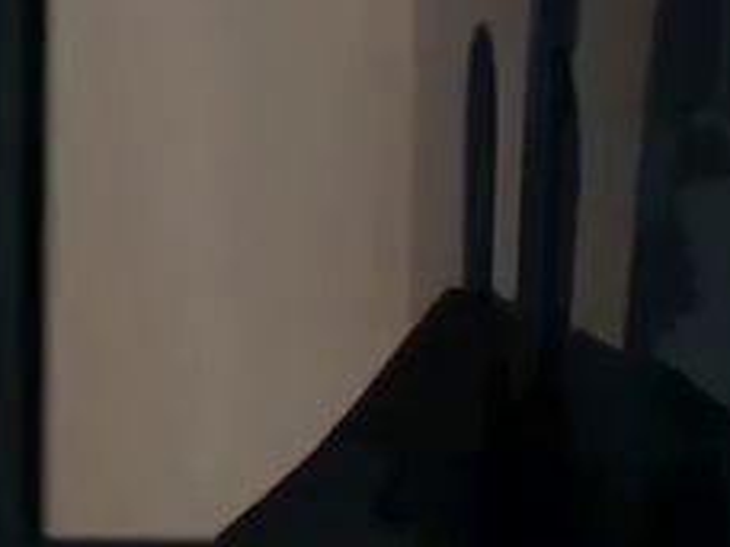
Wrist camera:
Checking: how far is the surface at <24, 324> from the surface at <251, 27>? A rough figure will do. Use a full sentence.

The distance from the surface at <24, 324> to the surface at <251, 27> is 0.09 metres.

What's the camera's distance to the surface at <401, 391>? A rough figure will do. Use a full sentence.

The image puts the surface at <401, 391> at a depth of 0.08 metres.

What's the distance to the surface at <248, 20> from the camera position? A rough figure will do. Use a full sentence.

The camera sees the surface at <248, 20> at a depth of 0.24 metres.

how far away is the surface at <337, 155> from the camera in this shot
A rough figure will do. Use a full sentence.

The distance from the camera to the surface at <337, 155> comes out to 0.24 metres.

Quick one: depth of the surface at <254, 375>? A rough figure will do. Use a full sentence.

The surface at <254, 375> lies at roughly 0.25 metres from the camera.

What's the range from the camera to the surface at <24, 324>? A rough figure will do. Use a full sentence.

From the lens, the surface at <24, 324> is about 0.25 metres away.

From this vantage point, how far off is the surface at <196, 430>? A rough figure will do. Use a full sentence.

The depth of the surface at <196, 430> is 0.25 metres.

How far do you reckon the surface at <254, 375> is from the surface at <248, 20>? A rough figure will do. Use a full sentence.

The direct distance between the surface at <254, 375> and the surface at <248, 20> works out to 0.08 metres.

